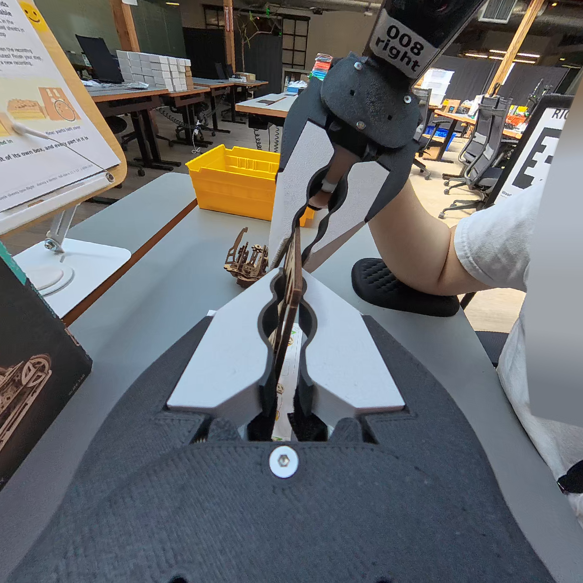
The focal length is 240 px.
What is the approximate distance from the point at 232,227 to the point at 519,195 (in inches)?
19.05

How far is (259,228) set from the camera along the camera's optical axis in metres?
0.565

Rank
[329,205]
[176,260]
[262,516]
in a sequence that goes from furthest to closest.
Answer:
[176,260]
[329,205]
[262,516]

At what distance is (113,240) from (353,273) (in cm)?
46.5

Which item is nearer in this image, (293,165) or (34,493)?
(293,165)

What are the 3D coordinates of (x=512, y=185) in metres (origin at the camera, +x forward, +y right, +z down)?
(0.768, 0.693, -0.332)

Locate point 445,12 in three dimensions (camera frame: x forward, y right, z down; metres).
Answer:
(0.121, 0.076, -0.138)

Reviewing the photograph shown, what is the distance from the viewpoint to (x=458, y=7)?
0.116 metres

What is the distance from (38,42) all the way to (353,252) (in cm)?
53.8

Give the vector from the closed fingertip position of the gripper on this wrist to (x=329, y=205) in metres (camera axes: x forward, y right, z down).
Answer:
(0.037, 0.030, -0.052)

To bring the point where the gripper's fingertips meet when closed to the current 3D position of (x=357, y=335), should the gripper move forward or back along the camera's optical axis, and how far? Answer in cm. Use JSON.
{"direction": "back", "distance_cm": 6.6}

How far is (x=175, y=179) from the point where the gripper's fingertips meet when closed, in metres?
0.744

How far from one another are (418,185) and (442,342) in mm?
3713

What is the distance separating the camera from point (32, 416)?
217mm

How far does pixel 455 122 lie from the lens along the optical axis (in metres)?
3.644

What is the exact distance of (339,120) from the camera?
164mm

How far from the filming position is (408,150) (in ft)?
0.566

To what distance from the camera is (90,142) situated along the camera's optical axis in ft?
1.109

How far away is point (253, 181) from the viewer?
52.6 centimetres

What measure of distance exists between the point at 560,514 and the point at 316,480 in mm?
350

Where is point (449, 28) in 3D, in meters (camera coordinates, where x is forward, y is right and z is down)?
(0.126, 0.081, -0.136)

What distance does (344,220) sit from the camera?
6.33 inches

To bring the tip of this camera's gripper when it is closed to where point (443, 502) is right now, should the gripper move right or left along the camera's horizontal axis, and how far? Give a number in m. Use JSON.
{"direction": "right", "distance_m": 0.028}

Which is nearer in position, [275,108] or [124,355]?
[124,355]

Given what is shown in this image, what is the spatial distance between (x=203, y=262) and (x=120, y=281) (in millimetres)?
132

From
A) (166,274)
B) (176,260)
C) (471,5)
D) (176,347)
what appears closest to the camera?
(176,347)

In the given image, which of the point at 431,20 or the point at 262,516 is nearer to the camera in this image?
the point at 262,516
